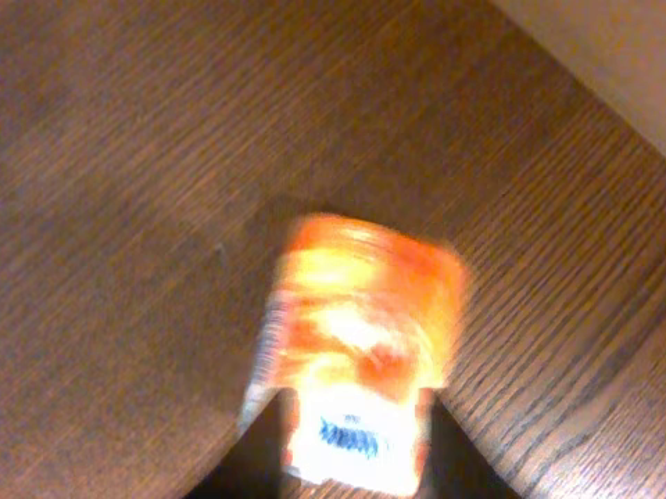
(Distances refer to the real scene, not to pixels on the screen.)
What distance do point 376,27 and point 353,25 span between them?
1.3cm

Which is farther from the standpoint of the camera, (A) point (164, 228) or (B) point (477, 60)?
(B) point (477, 60)

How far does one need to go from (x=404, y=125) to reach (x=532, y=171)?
0.07m

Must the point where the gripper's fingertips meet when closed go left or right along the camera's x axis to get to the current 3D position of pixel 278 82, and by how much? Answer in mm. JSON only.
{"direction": "left", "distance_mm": 32}

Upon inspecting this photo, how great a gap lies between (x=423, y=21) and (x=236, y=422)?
0.23 m

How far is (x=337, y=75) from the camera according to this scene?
234mm

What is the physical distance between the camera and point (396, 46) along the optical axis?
0.24m

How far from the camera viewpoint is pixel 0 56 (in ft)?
0.76

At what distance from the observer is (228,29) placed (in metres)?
0.24

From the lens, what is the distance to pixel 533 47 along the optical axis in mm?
242

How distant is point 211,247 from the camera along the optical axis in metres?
0.22

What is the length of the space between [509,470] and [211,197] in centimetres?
19.0

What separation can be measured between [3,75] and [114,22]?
6.0cm

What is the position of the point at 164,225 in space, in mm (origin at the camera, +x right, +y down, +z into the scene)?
(-81, -12, 219)

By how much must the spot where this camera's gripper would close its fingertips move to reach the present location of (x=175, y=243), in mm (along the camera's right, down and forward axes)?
(-78, -38, 122)

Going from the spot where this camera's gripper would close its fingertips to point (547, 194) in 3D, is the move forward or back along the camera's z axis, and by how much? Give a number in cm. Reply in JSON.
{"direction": "forward", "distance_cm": 13.1}

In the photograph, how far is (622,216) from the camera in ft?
0.74

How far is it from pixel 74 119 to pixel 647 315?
0.30m

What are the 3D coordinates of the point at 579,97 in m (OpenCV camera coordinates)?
(0.134, -0.082, 0.238)

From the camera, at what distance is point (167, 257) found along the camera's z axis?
0.709 ft

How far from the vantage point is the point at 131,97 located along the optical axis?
22.9cm

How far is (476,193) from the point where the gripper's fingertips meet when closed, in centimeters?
16.0

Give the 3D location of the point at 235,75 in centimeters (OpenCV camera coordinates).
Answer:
(-5.0, -9.0, 23.3)
